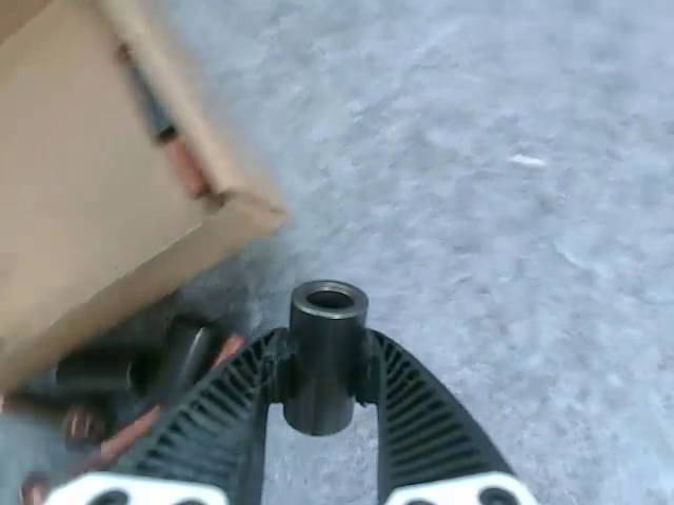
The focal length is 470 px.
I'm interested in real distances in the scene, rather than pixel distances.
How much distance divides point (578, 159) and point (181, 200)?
156 mm

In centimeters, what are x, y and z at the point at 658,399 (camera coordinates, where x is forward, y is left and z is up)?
(16.3, -10.6, -5.0)

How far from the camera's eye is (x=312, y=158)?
19.1cm

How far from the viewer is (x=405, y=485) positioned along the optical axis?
79 mm

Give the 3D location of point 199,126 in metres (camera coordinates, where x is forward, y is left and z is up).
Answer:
(0.152, 0.048, 0.040)

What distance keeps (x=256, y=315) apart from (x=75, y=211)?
9.4 cm

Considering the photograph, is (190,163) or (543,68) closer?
(543,68)

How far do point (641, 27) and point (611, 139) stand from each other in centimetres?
4.2

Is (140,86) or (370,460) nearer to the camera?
(370,460)

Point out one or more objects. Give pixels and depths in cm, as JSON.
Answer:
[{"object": "sleeve", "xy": [329, 358], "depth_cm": 11.4}]

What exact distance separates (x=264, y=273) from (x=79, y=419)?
3.72 inches

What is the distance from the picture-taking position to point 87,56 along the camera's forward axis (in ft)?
0.70

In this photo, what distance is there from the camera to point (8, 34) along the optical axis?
8.71 inches

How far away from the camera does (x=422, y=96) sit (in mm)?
184

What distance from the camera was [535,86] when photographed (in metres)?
0.18

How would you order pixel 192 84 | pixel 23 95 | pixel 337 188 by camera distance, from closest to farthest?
1. pixel 192 84
2. pixel 337 188
3. pixel 23 95

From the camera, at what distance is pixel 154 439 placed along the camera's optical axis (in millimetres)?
84

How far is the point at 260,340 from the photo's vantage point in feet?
0.39
